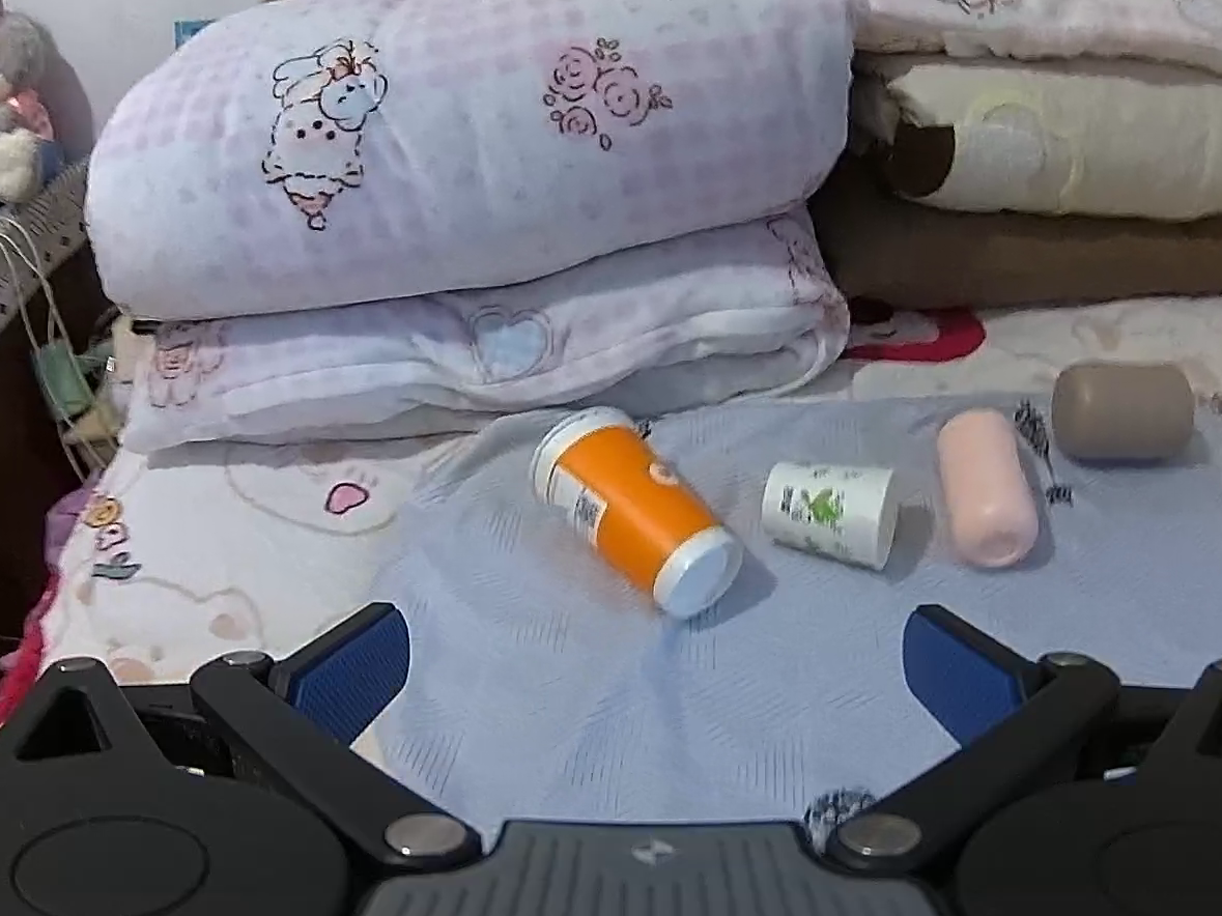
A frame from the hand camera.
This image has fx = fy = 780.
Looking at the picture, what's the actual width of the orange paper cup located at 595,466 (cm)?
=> About 6.8 centimetres.
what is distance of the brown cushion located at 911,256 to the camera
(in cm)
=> Around 69.0 centimetres.
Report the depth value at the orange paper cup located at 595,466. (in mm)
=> Close to 488 millimetres.
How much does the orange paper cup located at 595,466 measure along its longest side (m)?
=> It's 0.152 metres long.
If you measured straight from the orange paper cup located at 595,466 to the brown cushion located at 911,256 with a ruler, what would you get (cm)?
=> roughly 39.4 centimetres
